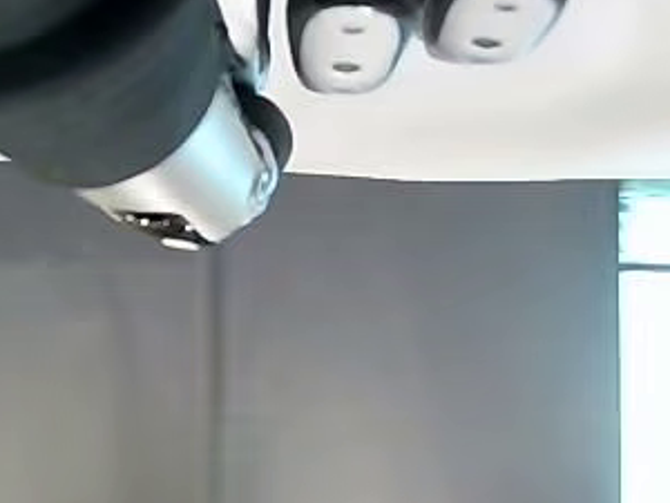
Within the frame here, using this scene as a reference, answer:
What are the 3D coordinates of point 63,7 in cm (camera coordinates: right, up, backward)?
(-2.5, 2.2, -5.8)

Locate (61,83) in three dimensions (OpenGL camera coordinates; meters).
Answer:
(-0.028, 0.017, -0.065)

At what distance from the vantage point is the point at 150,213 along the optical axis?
0.112 m

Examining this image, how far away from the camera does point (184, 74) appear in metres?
0.078

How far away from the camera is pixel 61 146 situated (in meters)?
0.080

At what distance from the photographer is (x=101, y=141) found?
81 mm

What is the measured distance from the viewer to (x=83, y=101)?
70 millimetres

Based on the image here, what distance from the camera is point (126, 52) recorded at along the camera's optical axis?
0.065 meters

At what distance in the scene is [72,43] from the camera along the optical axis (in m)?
0.062

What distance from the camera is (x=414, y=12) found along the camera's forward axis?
110 mm

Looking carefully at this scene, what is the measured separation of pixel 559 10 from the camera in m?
0.111
